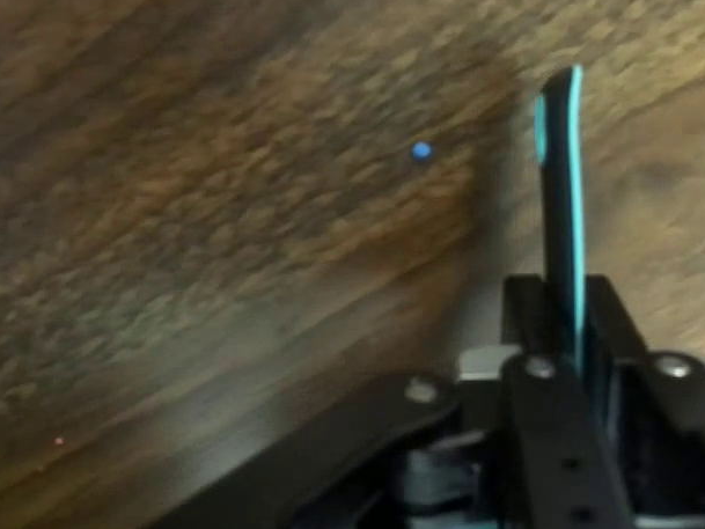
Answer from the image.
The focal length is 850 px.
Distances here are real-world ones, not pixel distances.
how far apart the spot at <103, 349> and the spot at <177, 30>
About 5.9 centimetres apart.
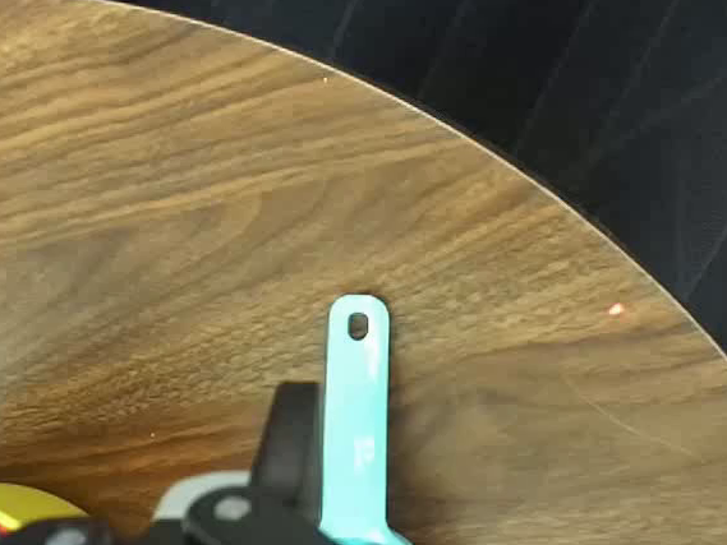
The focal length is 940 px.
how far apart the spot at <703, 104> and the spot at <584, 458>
About 104.1 centimetres apart.
